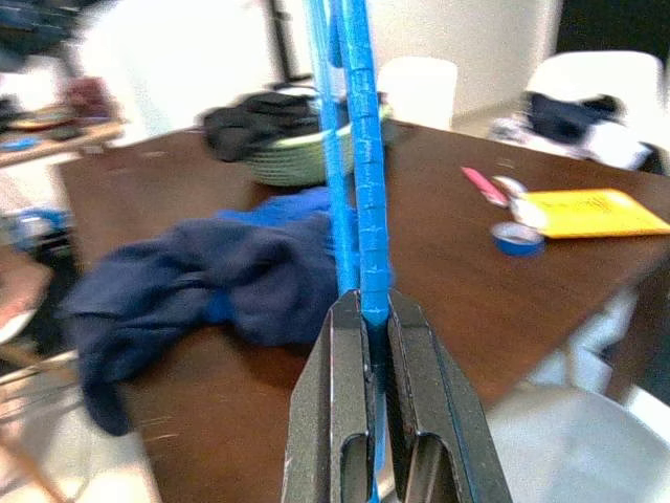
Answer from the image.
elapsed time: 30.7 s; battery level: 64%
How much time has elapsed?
The elapsed time is 30.7 s.

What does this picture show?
A gripper's dark jaws and some blue-wrapped bars are in front of a brown table with dark blue cloth, a basket and a few small items on it.

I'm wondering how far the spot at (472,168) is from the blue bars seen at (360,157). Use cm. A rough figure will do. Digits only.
61

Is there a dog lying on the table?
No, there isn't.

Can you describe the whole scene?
A brown table holds a crumpled dark blue cloth, a light green basket with dark items in it, a yellow packet and a few small objects. White chairs stand around the table, one with clothes on it. In front, dark gripper jaws point into the view along with bright blue bars, and the background is blurry.

